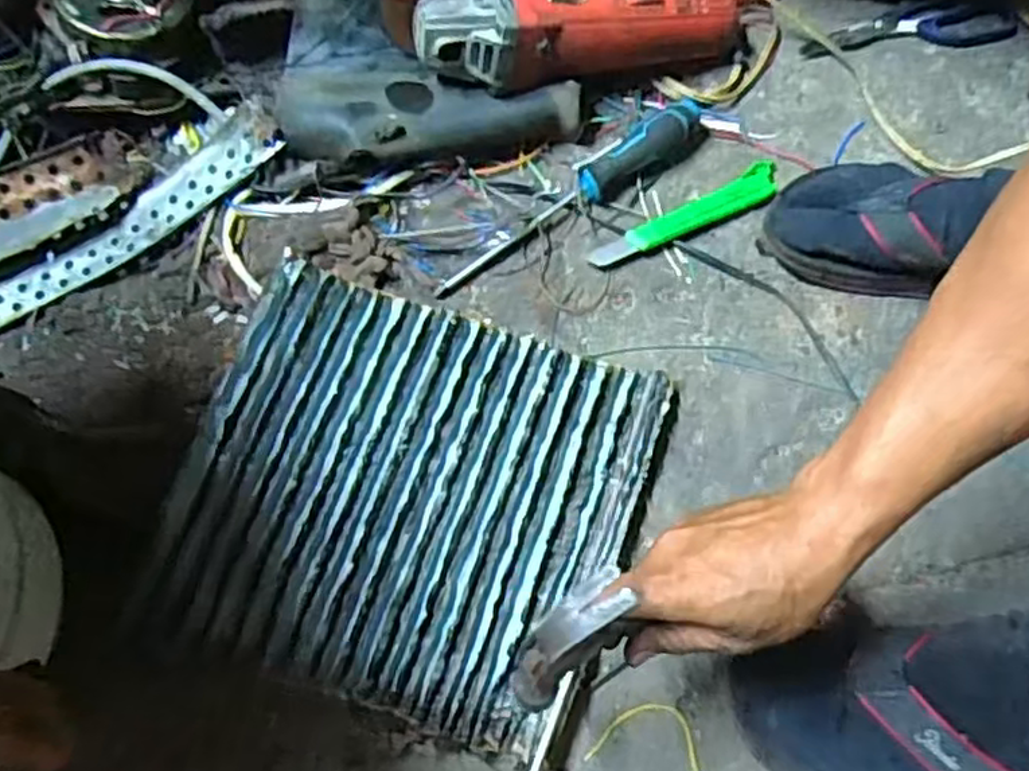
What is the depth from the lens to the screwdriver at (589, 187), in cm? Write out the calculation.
Edges: (436, 288), (703, 131)
Real size across the view ≈ 24.4 cm
Size in pixels = √((703 − 436)² + (288 − 131)²) = 310 px
Focal length ≈ 850 px
Depth = focal length × real size / size in pixels = 850 × 24.4 / 310 = 66.9 cm
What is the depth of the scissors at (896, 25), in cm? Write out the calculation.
Edges: (804, 42), (1018, 27)
Real size across the view ≈ 18.3 cm
Size in pixels = √((1018 − 804)² + (42 − 27)²) = 215 px
Depth = focal length × real size / size in pixels = 850 × 18.3 / 215 = 72.3 cm
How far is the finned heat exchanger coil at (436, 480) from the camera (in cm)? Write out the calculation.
Edges: (209, 401), (625, 552)
Real size across the view ≈ 30.7 cm
Size in pixels = √((625 − 209)² + (552 − 401)²) = 443 px
Depth = focal length × real size / size in pixels = 850 × 30.7 / 443 = 58.9 cm
